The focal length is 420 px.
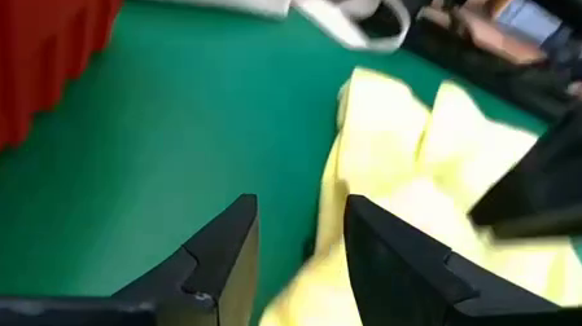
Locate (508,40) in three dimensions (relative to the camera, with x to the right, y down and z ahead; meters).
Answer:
(0.282, -0.161, 0.566)

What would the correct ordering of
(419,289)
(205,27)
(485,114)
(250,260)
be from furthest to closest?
(485,114) → (205,27) → (250,260) → (419,289)

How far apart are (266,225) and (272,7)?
0.223m

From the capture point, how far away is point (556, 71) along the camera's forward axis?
436 millimetres

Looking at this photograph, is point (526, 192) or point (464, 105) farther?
point (464, 105)

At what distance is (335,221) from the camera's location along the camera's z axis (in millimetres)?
260

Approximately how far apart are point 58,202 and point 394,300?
0.192m

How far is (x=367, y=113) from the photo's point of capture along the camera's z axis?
31.8 cm

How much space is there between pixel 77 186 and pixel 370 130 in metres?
0.200

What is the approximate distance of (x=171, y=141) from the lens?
26.1 cm

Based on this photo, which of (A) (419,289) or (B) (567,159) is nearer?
(A) (419,289)

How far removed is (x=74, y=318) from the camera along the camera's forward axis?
3.4cm

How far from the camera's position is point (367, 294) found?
0.089 metres

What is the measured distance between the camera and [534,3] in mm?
678

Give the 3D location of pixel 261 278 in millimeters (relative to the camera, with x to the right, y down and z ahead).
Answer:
(-17, 64, 234)

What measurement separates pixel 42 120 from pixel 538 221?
0.262 metres

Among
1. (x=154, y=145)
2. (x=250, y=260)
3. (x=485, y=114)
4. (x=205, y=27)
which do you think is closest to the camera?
(x=250, y=260)

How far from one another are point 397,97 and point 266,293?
0.618 ft

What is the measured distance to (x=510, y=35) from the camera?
58.0cm

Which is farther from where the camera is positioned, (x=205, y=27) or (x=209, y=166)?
(x=205, y=27)

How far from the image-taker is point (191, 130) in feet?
0.896

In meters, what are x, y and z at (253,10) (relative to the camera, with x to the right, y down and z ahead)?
(-0.035, -0.141, 0.379)

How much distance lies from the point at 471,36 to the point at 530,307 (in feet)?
1.561
